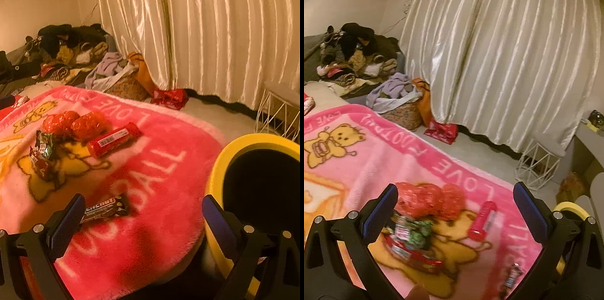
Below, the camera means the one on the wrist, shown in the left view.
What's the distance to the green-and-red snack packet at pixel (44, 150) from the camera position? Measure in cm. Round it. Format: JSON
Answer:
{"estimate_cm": 25}
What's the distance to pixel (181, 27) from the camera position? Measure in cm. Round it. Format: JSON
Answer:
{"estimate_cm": 97}
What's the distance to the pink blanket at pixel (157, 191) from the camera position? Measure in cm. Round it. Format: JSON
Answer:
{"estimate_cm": 19}
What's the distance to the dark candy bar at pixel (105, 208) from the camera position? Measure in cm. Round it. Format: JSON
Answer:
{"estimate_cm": 16}
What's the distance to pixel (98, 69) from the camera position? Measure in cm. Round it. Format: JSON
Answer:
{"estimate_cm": 127}
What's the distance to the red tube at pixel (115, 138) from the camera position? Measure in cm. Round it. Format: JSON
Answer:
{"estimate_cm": 25}
